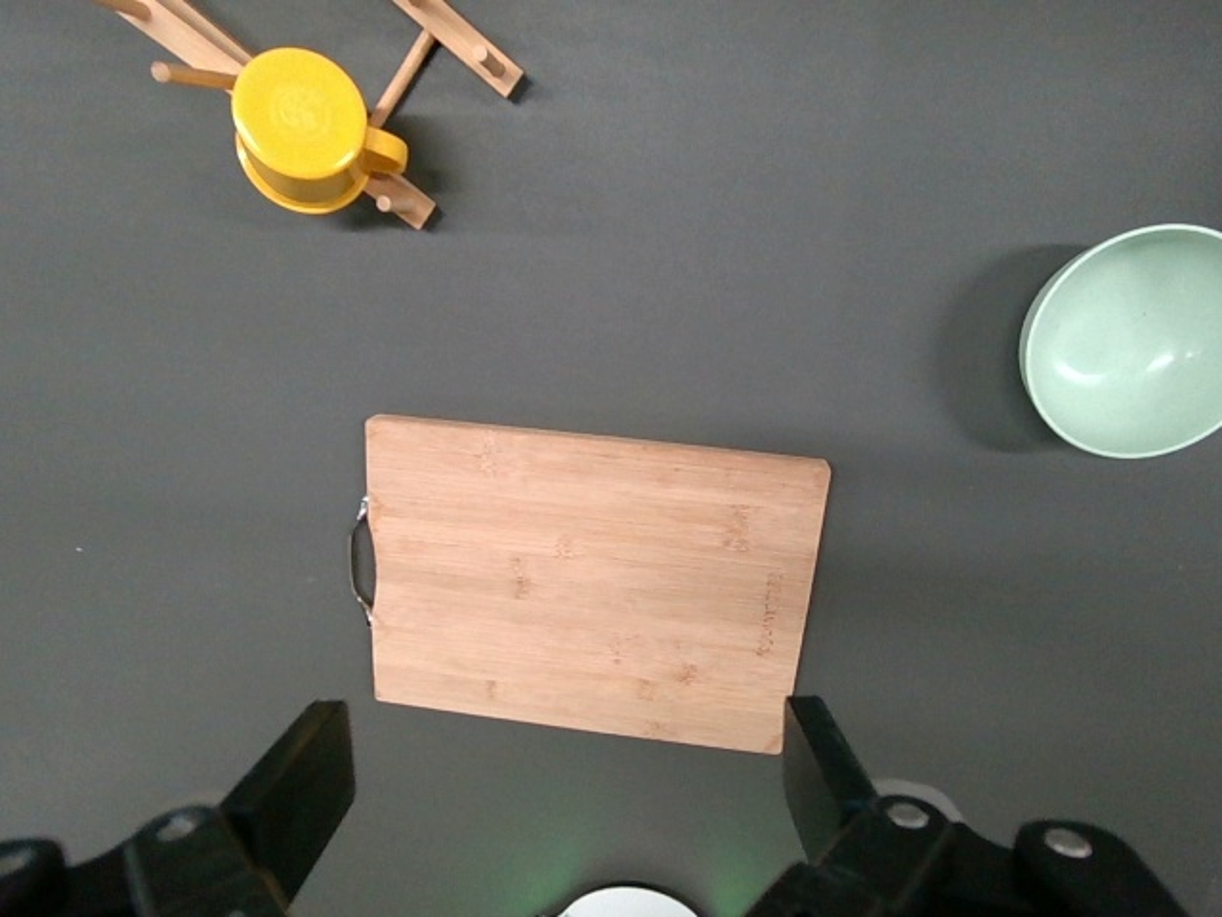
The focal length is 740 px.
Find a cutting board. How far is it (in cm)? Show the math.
Pixel: (575, 581)
Edges: (377, 562), (807, 607)
Size in the image = sqrt((807 - 377)^2 + (607 - 562)^2) = 432 px
Physical size ≈ 32.4 cm
Distance from the camera = focal length * physical size / size in the image = 740 * 32.4 / 432 = 55.5 cm
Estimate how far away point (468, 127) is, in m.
0.478
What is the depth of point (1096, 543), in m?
0.514
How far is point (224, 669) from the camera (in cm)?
62.3
